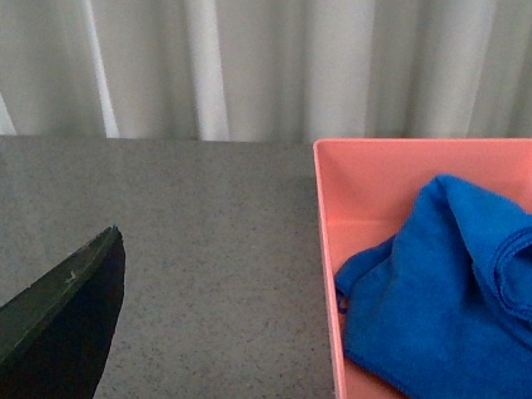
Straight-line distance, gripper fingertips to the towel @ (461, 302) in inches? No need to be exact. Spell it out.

Fourteen inches

